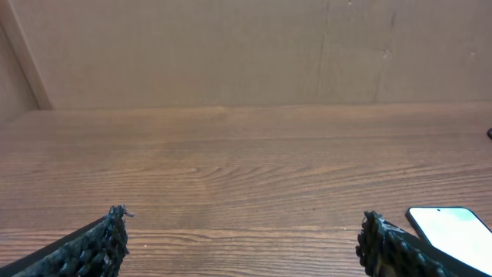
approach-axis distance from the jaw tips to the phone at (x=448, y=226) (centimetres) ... 14.3
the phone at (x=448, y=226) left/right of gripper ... right
